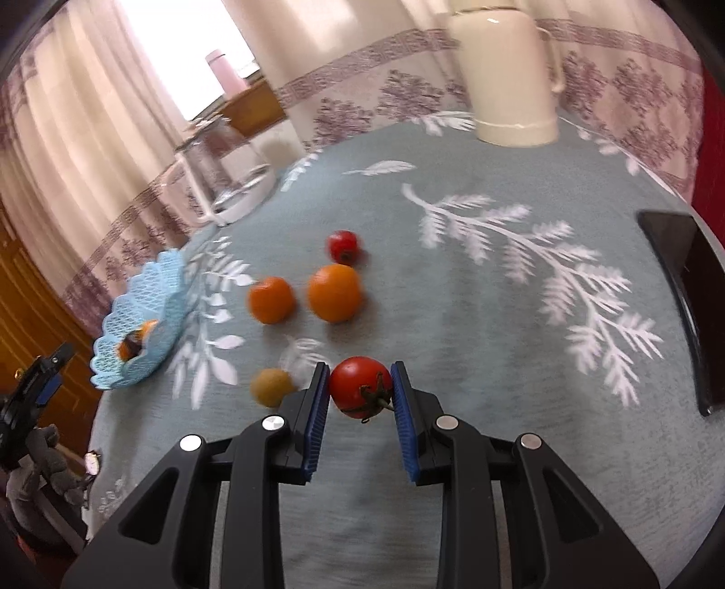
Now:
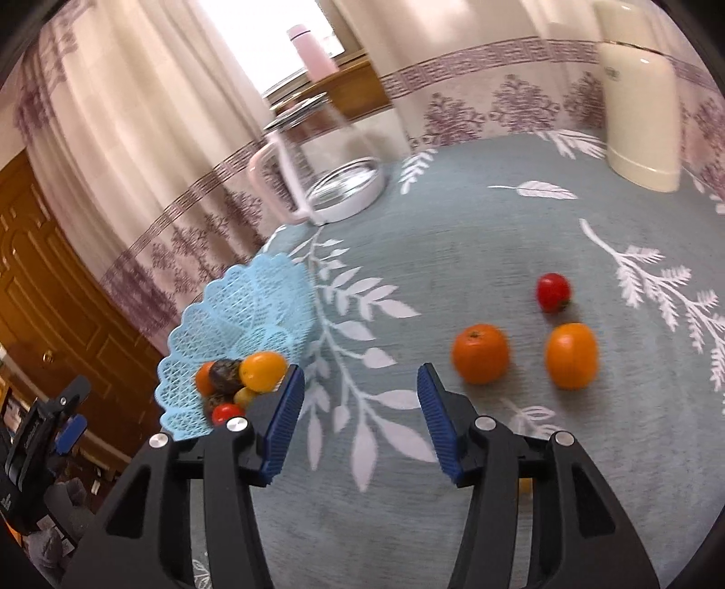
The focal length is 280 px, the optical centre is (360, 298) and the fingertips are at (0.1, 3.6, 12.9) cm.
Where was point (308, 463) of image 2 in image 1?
[171, 395]
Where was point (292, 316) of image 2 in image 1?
[183, 296]
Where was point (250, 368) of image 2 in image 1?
[145, 331]
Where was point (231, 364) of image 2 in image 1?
[137, 333]
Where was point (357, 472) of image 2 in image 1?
[194, 396]
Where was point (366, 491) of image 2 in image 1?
[196, 409]
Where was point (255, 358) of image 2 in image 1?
[150, 325]
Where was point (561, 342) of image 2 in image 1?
[318, 280]
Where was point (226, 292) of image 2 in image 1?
[144, 284]
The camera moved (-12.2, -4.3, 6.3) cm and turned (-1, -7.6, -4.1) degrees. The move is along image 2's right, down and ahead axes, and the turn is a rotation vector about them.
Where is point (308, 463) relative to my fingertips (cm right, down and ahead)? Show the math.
In image 1: (171, 395)
Lens distortion: too large to triangulate
Estimated depth ≈ 18.1 cm
Right of the camera ≈ -3.9 cm
Down from the camera ≈ 12.4 cm
From the fingertips = (right, down, depth) - fingertips = (-3.9, 12.4, 18.1) - (0.1, 3.6, 12.9) = (-4.0, 8.8, 5.2) cm
If I closed now, would that point be between the fingertips? no
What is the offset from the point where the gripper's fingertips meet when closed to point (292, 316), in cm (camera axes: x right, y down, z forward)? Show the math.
In image 1: (183, 296)
Lens distortion: too large to triangulate
Estimated depth ≈ 28.7 cm
Right of the camera = (x - centre x) * depth / focal length = (292 - 360) * 28.7 / 280 = -7.0 cm
Down from the camera = (y - centre y) * depth / focal length = (316 - 298) * 28.7 / 280 = 1.8 cm
From the fingertips = (right, down, depth) - fingertips = (-7.0, 1.8, 28.7) - (0.1, 3.6, 12.9) = (-7.1, -1.8, 15.8) cm
If I closed now, would that point be between the fingertips? no
